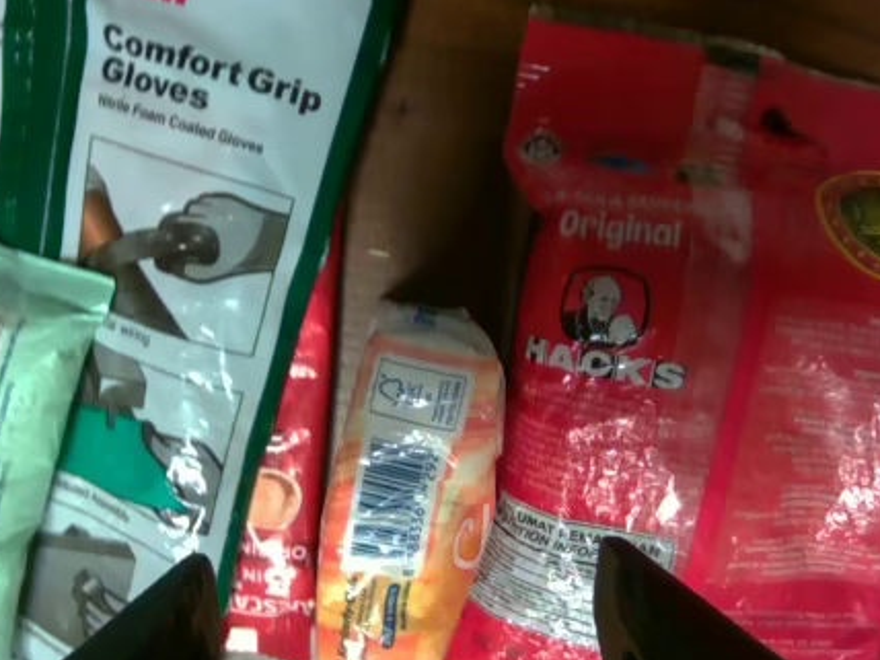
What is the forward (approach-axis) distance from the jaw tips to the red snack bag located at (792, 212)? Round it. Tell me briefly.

Roughly 6 cm.

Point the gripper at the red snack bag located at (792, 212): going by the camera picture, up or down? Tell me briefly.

Up, as the camera sees it.

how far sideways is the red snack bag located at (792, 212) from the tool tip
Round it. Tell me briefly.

Looks like 8 cm to the right.

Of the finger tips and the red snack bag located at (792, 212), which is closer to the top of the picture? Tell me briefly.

The red snack bag located at (792, 212) is nearer the top of the picture than the finger tips.

